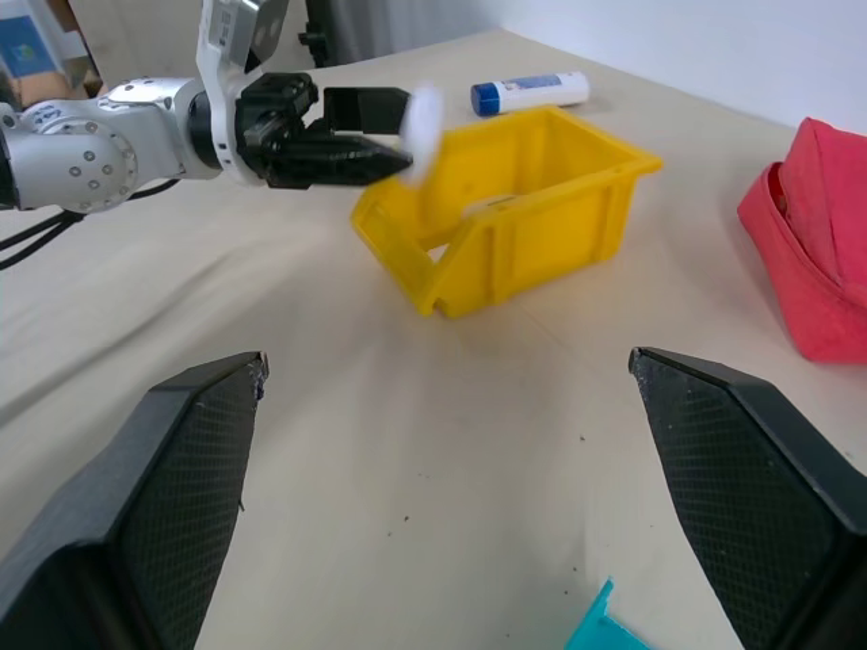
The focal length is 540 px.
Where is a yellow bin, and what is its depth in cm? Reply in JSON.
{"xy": [531, 197], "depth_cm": 31.1}
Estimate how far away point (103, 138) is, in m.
0.285
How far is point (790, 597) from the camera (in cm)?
6.2
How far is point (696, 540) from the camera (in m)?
0.081
